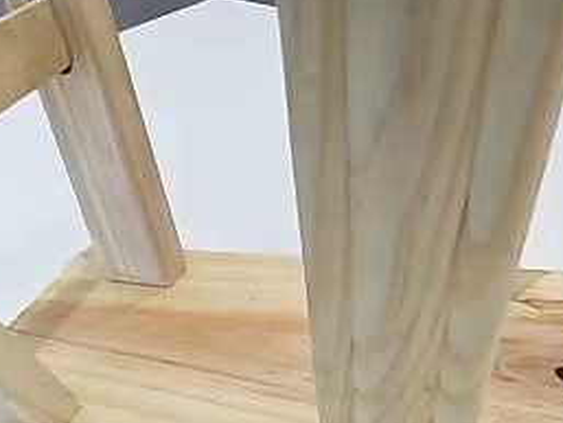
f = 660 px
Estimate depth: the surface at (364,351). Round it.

About 14 centimeters

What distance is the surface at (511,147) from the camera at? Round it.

About 10 centimeters

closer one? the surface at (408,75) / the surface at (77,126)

The surface at (408,75)

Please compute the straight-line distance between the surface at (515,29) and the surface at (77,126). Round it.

About 21 centimeters

